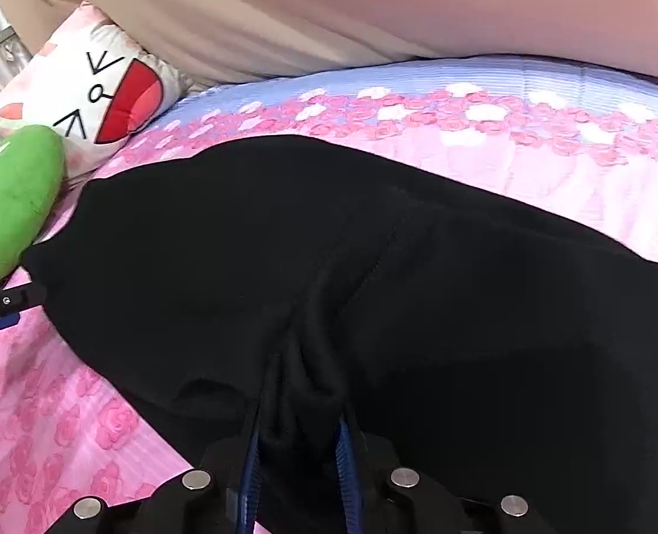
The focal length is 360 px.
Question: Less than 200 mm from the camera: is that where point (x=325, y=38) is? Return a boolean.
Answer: False

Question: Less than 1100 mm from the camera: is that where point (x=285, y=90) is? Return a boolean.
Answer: True

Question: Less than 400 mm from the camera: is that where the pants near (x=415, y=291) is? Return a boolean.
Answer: True

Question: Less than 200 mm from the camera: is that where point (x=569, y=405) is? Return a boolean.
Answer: True

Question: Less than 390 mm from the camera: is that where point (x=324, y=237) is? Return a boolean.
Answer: True

